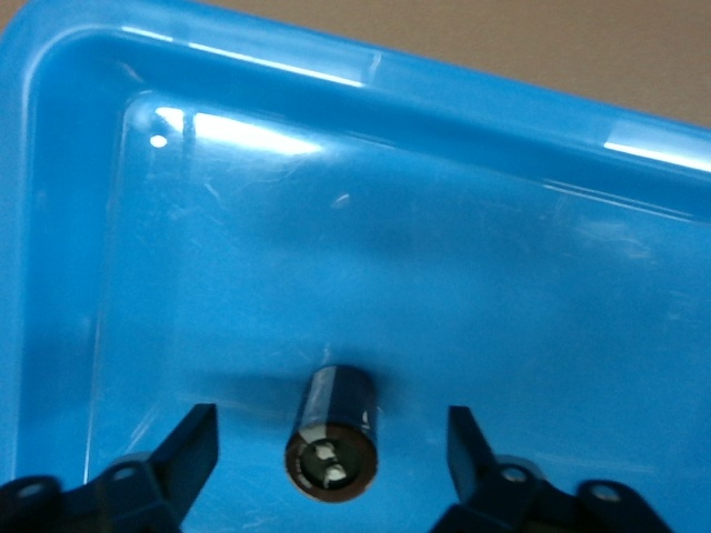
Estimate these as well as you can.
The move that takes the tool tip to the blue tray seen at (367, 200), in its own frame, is 1 cm right, 9 cm up and 0 cm forward.
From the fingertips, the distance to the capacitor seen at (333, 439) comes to 3 cm.
